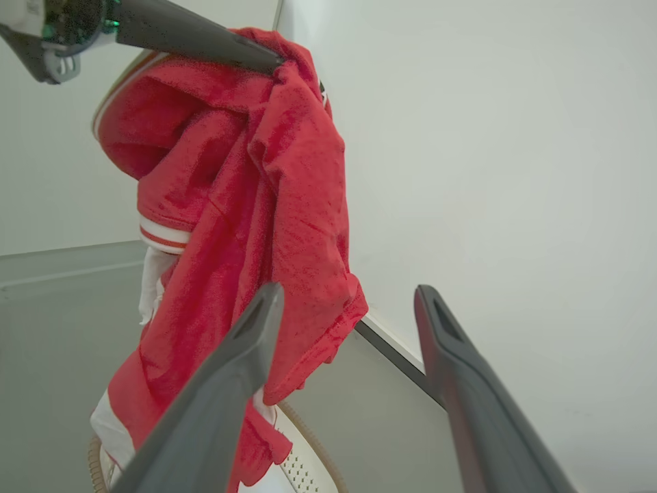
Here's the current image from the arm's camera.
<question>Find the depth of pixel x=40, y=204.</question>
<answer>It's roughly 684 mm from the lens.</answer>
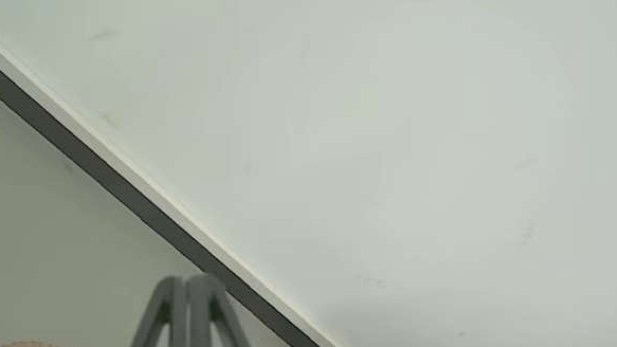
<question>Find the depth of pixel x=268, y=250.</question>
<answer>It's roughly 869 mm from the lens.</answer>
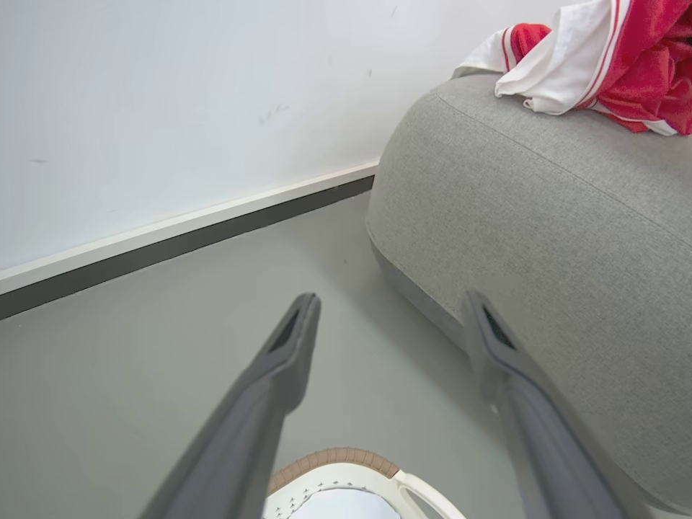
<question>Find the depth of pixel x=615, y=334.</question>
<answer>It's roughly 291 mm from the lens.</answer>
